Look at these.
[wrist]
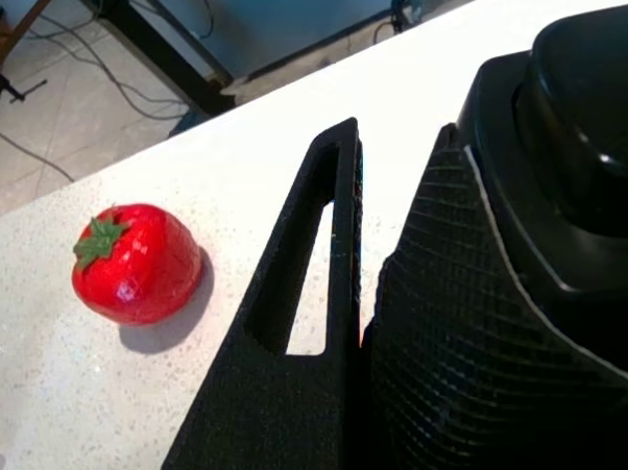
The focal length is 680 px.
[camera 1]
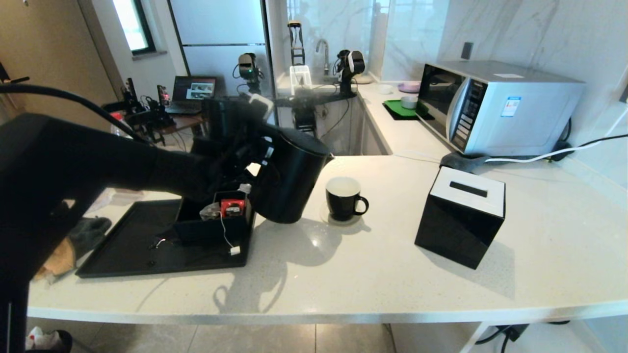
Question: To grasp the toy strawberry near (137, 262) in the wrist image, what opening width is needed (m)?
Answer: Around 0.080 m.

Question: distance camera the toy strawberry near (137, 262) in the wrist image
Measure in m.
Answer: Around 0.400 m.

